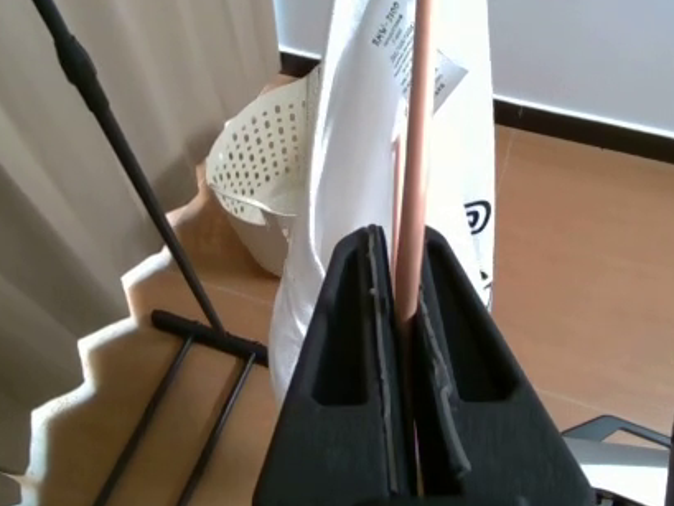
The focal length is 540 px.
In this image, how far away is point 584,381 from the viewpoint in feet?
3.750

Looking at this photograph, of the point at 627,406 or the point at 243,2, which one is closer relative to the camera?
the point at 627,406

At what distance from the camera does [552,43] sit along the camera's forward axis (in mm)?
1400

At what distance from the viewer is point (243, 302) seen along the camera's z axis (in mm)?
1379

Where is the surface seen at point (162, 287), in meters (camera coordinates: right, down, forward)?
(-0.457, 0.092, 1.424)

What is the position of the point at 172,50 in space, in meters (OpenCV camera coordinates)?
(-0.386, -0.476, 1.284)

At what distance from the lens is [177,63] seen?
4.328ft

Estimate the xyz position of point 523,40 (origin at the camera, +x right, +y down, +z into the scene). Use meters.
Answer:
(0.494, -0.563, 1.421)

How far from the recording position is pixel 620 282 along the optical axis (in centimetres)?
127.4

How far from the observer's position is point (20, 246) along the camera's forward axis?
1.039m

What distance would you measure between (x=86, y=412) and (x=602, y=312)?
121.4cm

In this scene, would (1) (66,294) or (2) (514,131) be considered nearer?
(1) (66,294)

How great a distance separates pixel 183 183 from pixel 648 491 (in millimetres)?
1262

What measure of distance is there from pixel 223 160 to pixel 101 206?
0.956ft

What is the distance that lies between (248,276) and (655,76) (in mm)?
1169

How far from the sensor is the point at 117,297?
4.418ft

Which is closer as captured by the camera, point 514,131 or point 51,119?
point 51,119

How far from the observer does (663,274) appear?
4.179ft

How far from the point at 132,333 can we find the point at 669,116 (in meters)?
1.514

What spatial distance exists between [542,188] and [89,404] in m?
1.274

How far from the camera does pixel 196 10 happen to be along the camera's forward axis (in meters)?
1.330
